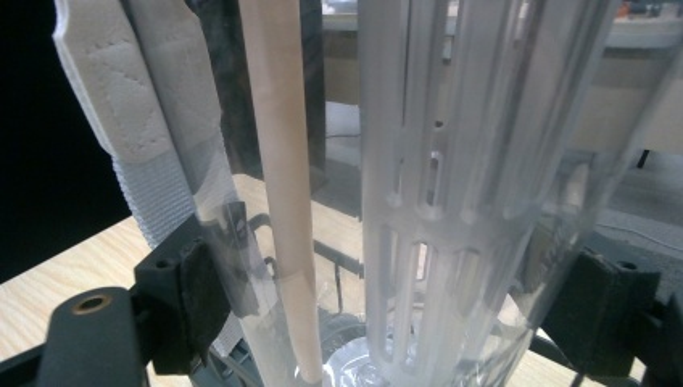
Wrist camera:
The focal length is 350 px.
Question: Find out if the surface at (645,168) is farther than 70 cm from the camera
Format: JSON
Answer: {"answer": true}

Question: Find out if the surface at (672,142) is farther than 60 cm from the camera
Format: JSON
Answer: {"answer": true}

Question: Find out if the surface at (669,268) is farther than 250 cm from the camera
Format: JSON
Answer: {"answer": false}

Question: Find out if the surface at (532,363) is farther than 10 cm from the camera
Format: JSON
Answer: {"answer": true}

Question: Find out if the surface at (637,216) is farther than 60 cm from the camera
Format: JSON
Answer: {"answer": true}

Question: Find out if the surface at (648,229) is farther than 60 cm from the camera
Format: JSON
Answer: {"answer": true}

